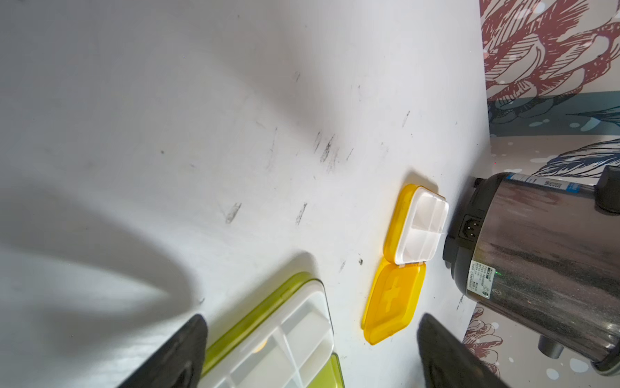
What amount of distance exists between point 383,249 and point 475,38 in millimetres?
224

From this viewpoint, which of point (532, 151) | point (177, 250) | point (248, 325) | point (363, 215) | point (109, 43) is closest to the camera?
point (109, 43)

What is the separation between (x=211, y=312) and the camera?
0.107m

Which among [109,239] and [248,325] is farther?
[248,325]

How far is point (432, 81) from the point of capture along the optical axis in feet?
0.651

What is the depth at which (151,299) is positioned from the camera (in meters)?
0.088

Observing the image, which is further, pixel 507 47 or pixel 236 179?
pixel 507 47

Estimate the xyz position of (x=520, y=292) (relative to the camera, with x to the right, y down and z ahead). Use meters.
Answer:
(0.243, 0.106, 0.272)

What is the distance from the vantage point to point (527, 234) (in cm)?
26.8

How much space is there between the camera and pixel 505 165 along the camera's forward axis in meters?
0.471

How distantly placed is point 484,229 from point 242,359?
310 millimetres

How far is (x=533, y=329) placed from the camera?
0.292 metres

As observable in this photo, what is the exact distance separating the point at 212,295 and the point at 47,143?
2.92 inches

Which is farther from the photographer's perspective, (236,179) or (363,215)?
(363,215)

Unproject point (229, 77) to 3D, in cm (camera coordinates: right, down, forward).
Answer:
(-3.0, -4.1, 8.8)

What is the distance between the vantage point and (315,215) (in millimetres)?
138

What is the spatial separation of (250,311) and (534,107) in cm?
45.1

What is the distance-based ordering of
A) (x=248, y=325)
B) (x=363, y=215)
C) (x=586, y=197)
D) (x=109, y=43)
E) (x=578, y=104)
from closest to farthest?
1. (x=109, y=43)
2. (x=248, y=325)
3. (x=363, y=215)
4. (x=586, y=197)
5. (x=578, y=104)

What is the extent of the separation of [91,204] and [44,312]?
3.2 cm

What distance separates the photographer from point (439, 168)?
256mm

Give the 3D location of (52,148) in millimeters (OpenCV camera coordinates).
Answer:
(-68, -11, 62)

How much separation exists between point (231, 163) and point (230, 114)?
18 mm

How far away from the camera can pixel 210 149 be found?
9.0cm
